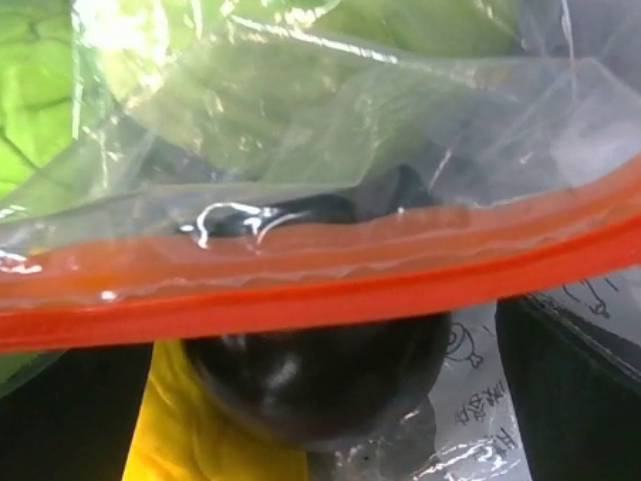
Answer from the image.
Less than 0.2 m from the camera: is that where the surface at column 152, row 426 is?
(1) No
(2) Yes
2
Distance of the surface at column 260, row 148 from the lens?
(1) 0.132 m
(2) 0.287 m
1
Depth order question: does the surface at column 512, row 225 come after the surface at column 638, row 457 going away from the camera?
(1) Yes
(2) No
1
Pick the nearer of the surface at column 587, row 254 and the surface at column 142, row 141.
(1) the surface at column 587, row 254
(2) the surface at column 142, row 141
1
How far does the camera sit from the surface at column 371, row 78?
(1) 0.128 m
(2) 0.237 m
1
